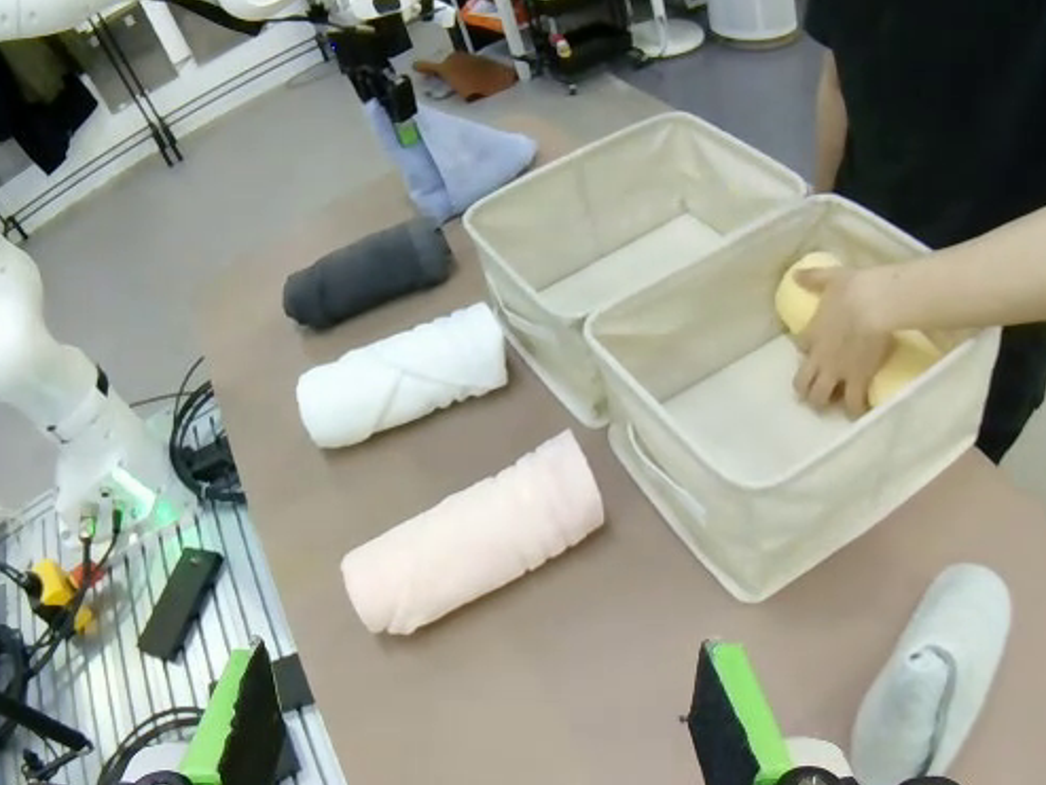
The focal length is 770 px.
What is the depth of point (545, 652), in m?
0.587
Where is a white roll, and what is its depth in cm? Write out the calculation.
Location: (441, 362)
Edge pixels: (301, 417), (502, 339)
Size in the image = √((502 - 301)² + (417 - 339)²) = 216 px
Real size ≈ 20.9 cm
Distance from the camera = focal length · real size / size in the image = 770 · 20.9 / 216 = 74.5 cm
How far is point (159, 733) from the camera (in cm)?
77.4
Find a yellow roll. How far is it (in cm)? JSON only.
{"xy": [795, 297], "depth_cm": 64.3}
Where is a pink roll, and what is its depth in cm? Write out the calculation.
Location: (498, 530)
Edge pixels: (355, 609), (592, 476)
Size in the image = √((592 - 355)² + (609 - 476)²) = 272 px
Real size ≈ 21.0 cm
Distance from the camera = focal length · real size / size in the image = 770 · 21.0 / 272 = 59.4 cm
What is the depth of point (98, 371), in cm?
92.4
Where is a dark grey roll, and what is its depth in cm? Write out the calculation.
Location: (399, 261)
Edge pixels: (283, 307), (445, 243)
Size in the image = √((445 - 283)² + (307 - 243)²) = 174 px
Real size ≈ 20.5 cm
Distance from the camera = focal length · real size / size in the image = 770 · 20.5 / 174 = 90.7 cm
